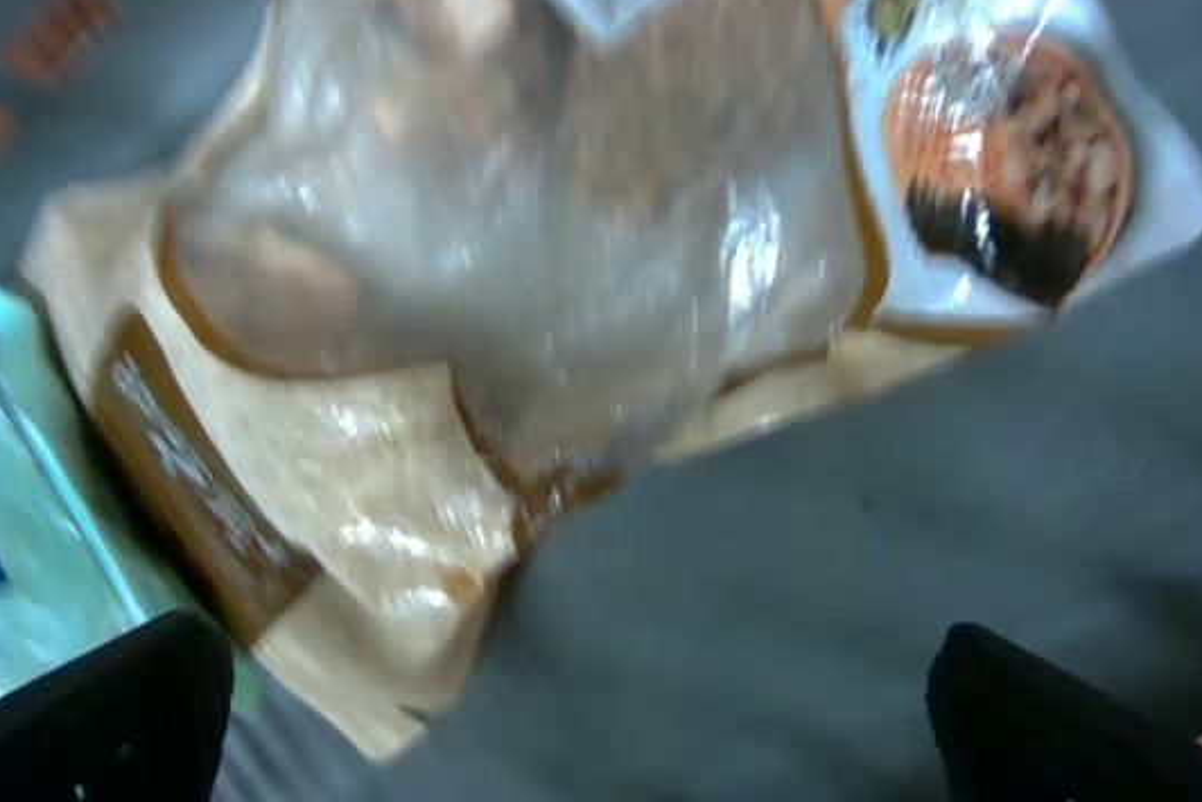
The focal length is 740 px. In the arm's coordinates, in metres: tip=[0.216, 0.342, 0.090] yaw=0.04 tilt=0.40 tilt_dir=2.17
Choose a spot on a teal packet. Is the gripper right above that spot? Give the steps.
Teal packet: pixel (10, 577)
Going straight down, the gripper lands at: (641, 514)
Gap right in the picture ≈ -0.127 m
Gap up in the picture ≈ -0.011 m
Picture right, in the arm's axes = (cos(yaw), sin(yaw)) = (cos(0.04), sin(0.04)) = (0.999, 0.040)
Picture up, in the arm's axes = (-sin(yaw), cos(yaw)) = (-0.040, 0.999)
Move = gap right · picture right + gap up · picture up = -0.127 · (0.999, 0.040) + (-0.011) · (-0.040, 0.999) = (-0.126, -0.016) m
New position = tip + move = (0.216, 0.342) + (-0.126, -0.016) = (0.090, 0.326) m
Length of the move = √((-0.126)² + (-0.016)²) = 0.127 m
Lined up (within 0.02 m)? 0.127 ≥ 0.02, so no
